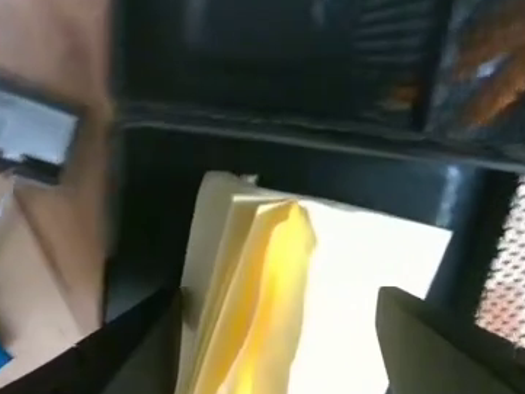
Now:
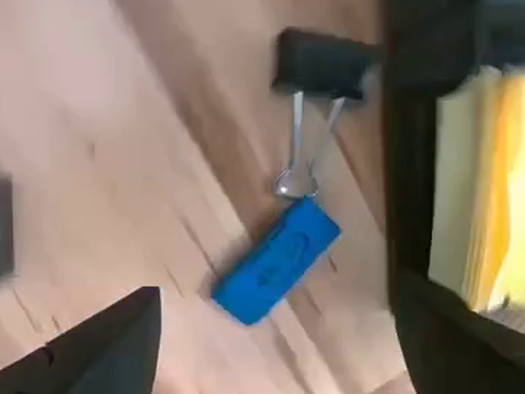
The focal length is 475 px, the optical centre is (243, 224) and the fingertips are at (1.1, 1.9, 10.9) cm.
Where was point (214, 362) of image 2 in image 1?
out of view
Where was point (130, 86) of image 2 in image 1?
out of view
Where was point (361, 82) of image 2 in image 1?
[58, 150]
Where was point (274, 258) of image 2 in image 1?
out of view
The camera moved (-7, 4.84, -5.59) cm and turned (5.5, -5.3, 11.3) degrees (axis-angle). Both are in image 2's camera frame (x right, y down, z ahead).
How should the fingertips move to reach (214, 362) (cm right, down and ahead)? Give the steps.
Same point in image 1: out of view, so can't triangulate
Depth by eye ≈ 17.3 cm
Right of the camera = (x − centre x) × depth / focal length = (214 − 243) × 17.3 / 475 = -1.1 cm
Down from the camera = (y − centre y) × depth / focal length = (362 − 224) × 17.3 / 475 = 5.0 cm
Offset = (right, down, depth) − fingertips = (-1.1, 5.0, 17.3) − (1.1, 1.9, 10.9) = (-2.2, 3.1, 6.4) cm
Between the fingers? no
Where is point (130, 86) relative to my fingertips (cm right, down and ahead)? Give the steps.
Same point in image 1: out of view, so can't triangulate
Depth by eye ≈ 15.1 cm
Right of the camera = (x − centre x) × depth / focal length = (130 − 243) × 15.1 / 475 = -3.6 cm
Down from the camera = (y − centre y) × depth / focal length = (86 − 224) × 15.1 / 475 = -4.4 cm
Offset = (right, down, depth) − fingertips = (-3.6, -4.4, 15.1) − (1.1, 1.9, 10.9) = (-4.7, -6.3, 4.2) cm
Between the fingers? no
